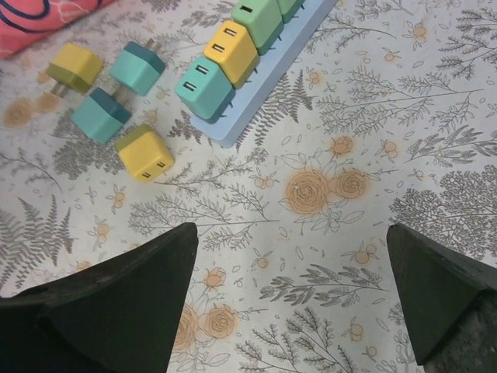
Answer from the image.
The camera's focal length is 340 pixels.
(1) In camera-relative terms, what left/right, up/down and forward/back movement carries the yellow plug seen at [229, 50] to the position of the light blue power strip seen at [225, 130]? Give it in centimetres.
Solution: left: 1.0 cm, then down: 6.2 cm, then forward: 3.3 cm
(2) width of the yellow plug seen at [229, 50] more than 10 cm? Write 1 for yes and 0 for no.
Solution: 0
